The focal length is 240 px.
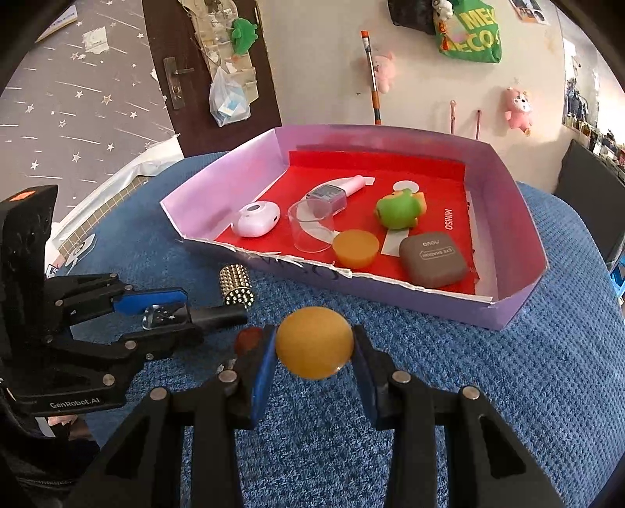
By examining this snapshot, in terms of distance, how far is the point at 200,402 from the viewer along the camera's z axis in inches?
2.43

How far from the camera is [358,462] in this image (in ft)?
0.318

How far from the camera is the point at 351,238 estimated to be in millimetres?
191

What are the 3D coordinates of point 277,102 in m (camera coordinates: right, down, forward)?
(-0.227, -1.077, 1.238)

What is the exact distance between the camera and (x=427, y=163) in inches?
10.13

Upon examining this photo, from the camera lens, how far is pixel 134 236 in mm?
306

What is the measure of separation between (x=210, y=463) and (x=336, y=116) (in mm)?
1506

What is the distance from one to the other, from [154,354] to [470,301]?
178mm

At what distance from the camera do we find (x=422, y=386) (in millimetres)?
70

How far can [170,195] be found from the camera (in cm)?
20.9

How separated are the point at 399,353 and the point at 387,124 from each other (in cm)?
133.2

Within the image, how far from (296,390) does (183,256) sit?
195 mm

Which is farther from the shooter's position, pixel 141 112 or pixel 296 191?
pixel 141 112

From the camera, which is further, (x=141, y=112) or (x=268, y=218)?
(x=141, y=112)

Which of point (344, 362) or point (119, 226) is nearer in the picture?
point (344, 362)

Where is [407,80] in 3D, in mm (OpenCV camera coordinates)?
(478, -965, 855)

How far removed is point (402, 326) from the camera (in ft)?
0.491
